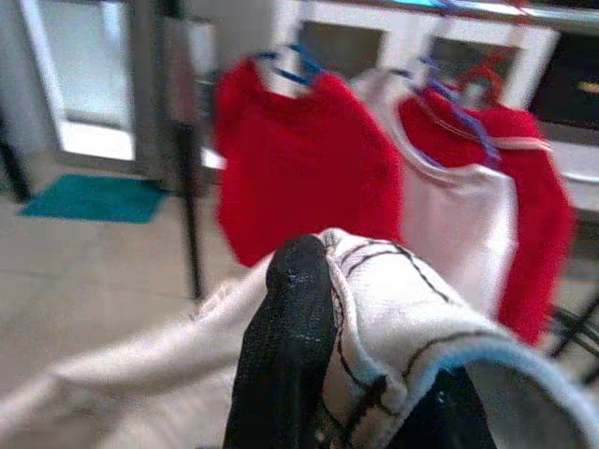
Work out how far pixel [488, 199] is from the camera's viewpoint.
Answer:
roughly 0.374 meters
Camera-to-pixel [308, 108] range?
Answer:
roughly 0.434 meters
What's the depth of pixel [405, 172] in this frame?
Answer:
roughly 0.447 meters
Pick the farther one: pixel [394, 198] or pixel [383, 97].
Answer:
pixel [383, 97]
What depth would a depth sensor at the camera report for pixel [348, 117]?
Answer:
roughly 0.403 meters
